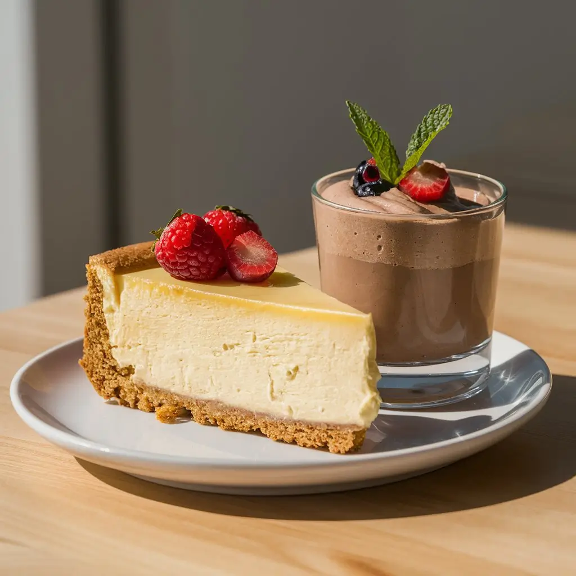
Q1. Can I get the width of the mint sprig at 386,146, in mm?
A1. 35 millimeters

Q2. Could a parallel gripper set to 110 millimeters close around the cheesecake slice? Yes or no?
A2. Yes

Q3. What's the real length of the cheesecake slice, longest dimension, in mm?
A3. 118 millimeters

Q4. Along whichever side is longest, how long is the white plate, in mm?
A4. 189 millimeters

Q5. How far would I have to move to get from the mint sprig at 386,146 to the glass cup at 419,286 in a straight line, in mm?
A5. 62 millimeters

